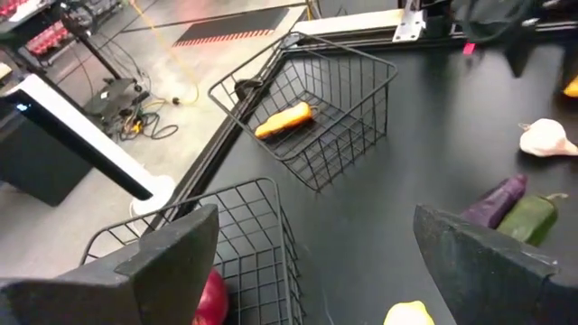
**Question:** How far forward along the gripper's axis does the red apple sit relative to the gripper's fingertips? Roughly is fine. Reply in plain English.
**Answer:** Looks like 18 centimetres.

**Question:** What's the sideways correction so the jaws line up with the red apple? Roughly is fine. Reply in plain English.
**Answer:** Looks like 11 centimetres left.

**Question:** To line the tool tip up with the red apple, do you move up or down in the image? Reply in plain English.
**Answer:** Down, in the camera frame.

